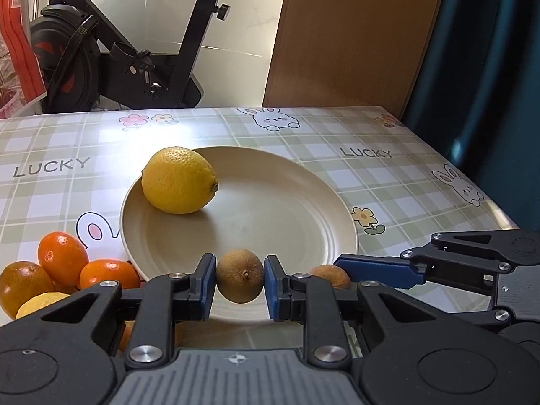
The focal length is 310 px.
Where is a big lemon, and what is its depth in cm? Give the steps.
Pixel: (180, 181)
Endpoints: (152, 156), (203, 206)
Apparent size = √((203 - 152)² + (206 - 156)²) = 71 px
Actual size ≈ 5.7 cm
Depth = focal length · actual size / apparent size = 310 · 5.7 / 71 = 24.9 cm
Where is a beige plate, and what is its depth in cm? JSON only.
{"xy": [270, 206], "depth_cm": 29.3}
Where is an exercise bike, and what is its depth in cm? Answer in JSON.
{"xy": [165, 75], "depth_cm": 99.8}
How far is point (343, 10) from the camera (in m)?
0.51
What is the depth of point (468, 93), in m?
0.46
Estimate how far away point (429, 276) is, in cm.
15.6
